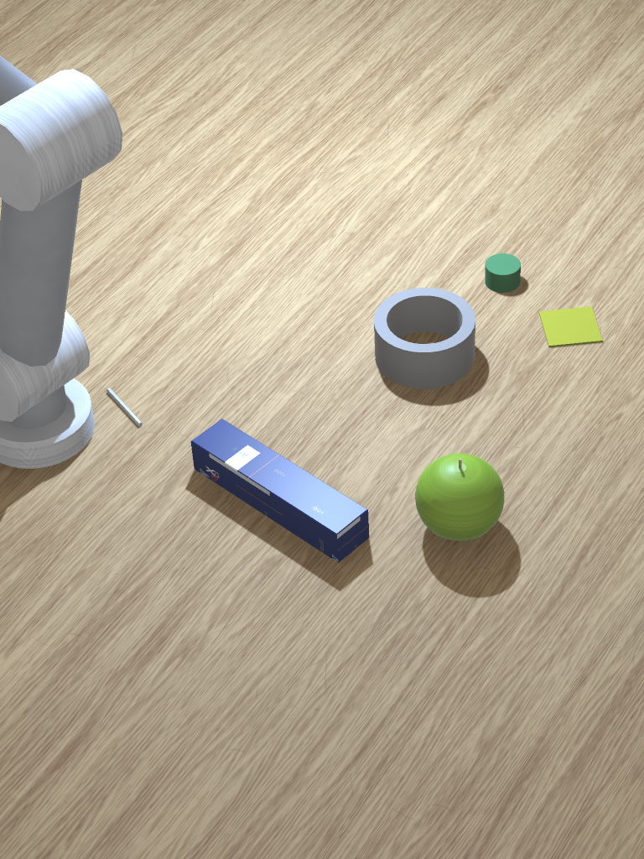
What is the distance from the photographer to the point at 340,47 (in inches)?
93.97

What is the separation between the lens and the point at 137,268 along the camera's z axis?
2.076 meters

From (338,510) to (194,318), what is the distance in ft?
1.188

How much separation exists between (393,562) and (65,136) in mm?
489

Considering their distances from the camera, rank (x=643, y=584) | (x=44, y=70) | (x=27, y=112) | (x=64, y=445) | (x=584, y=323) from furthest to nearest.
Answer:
(x=44, y=70) > (x=584, y=323) > (x=64, y=445) > (x=643, y=584) > (x=27, y=112)

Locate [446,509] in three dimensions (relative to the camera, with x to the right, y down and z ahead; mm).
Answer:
(111, 71, 1711)

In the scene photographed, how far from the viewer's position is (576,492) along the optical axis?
1.797 m

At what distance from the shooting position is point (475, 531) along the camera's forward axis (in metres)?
1.723

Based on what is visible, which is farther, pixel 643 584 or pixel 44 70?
pixel 44 70

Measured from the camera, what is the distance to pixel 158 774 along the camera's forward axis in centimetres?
157.9

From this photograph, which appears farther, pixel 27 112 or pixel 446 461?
pixel 446 461

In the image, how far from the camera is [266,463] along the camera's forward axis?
1789 millimetres

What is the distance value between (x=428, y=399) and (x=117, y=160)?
55.1 cm

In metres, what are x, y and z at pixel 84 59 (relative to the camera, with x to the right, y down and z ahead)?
(-0.296, -0.460, 2.391)

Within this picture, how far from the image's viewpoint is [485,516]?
1.717 m

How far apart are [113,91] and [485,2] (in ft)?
1.626

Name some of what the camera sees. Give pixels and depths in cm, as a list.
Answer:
- cylinder (502, 273): 200.5 cm
- box (281, 490): 176.2 cm

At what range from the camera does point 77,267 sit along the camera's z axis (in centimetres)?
208.3
